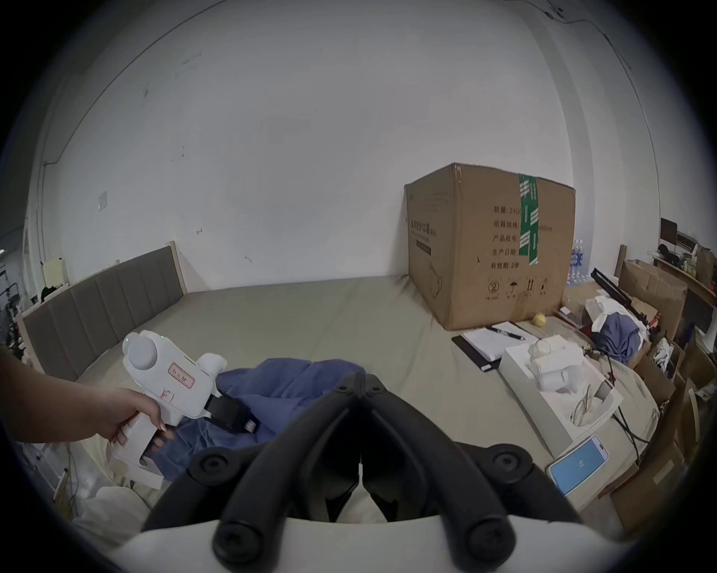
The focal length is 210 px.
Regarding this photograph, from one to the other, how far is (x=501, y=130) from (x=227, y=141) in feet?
5.376

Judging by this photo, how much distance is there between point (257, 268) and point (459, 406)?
1195 mm

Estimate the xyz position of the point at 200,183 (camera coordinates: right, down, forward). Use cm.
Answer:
(-97.0, -63.8, 97.0)

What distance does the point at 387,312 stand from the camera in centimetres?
76.6

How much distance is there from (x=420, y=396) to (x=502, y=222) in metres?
0.509

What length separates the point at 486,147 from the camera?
0.918m

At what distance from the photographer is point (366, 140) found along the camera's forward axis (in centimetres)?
93.5

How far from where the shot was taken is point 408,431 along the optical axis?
6.2cm

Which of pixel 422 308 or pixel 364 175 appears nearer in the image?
pixel 422 308

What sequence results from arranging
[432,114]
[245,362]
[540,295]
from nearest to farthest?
1. [245,362]
2. [540,295]
3. [432,114]

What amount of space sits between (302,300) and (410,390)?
2.143 ft

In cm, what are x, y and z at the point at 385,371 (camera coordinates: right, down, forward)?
(6.7, 20.2, 48.1)

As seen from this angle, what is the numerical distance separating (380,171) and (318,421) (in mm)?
1141

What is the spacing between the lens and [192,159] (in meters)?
0.909

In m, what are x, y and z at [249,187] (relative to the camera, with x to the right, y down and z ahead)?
(-0.607, -0.554, 1.006)

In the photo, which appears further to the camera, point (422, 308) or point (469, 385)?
point (422, 308)

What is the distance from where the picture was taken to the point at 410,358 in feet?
1.695

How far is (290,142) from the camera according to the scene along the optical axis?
92.7cm

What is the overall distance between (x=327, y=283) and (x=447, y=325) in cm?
67.6

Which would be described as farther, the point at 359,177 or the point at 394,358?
the point at 359,177

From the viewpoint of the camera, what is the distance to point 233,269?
1169mm

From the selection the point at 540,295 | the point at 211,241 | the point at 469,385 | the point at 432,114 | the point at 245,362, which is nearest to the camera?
the point at 469,385

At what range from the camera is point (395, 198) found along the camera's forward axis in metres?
1.049
